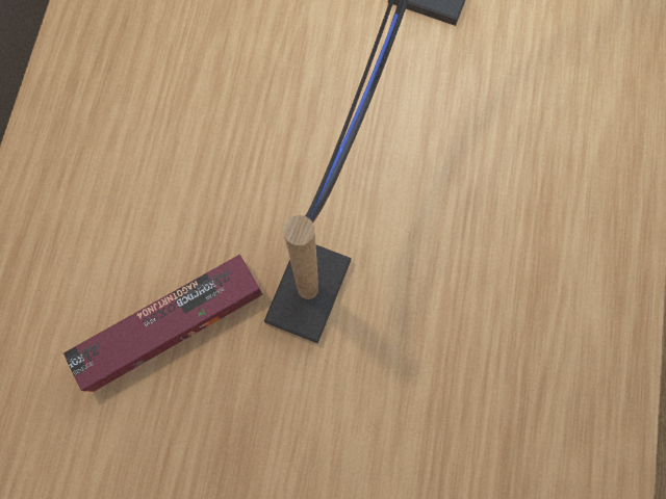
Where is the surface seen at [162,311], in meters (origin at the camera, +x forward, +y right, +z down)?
(0.608, -0.164, 0.060)

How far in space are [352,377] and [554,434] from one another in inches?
8.03

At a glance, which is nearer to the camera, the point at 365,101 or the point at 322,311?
the point at 365,101

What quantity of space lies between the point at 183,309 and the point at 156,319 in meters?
0.027

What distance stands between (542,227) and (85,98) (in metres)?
0.518

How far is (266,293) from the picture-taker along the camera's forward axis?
0.647 m

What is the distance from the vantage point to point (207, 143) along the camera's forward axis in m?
0.688

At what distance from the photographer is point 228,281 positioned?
2.021 ft

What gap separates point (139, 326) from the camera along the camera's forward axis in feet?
1.982

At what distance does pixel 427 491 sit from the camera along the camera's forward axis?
23.69 inches

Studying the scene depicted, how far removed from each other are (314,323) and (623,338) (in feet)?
1.030

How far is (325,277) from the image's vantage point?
25.08 inches

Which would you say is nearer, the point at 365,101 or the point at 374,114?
the point at 365,101

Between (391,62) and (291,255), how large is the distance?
346 millimetres

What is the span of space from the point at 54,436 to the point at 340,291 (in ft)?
1.024

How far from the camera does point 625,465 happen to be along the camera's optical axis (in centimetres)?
60.9

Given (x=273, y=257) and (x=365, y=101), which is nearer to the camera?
(x=365, y=101)

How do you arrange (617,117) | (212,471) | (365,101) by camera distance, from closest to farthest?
(365,101) → (212,471) → (617,117)

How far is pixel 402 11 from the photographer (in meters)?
0.519

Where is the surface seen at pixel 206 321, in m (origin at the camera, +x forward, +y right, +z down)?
(0.616, -0.124, 0.071)

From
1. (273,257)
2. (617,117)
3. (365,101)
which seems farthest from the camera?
(617,117)

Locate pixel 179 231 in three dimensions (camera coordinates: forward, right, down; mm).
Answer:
(663, -161, -19)

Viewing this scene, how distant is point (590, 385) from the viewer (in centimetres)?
62.8
